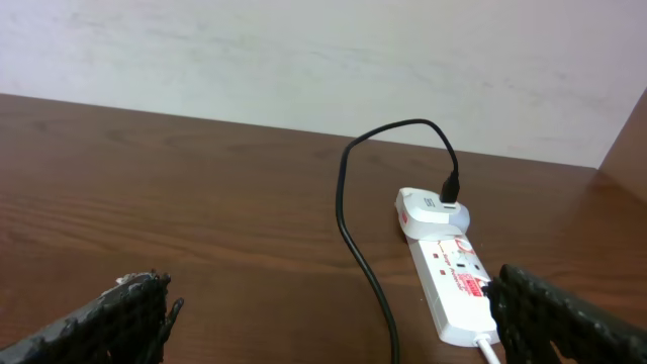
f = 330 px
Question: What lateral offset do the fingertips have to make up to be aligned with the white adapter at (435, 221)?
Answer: 11.7 cm right or so.

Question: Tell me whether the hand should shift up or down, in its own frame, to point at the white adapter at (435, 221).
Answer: Go down.

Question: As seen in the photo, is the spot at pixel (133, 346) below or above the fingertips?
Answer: In the photo, the spot at pixel (133, 346) is below the fingertips.

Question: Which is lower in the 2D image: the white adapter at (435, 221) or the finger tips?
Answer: In the 2D image, the finger tips appear lower than the white adapter at (435, 221).

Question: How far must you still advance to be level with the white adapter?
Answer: The white adapter: 21.9 cm.

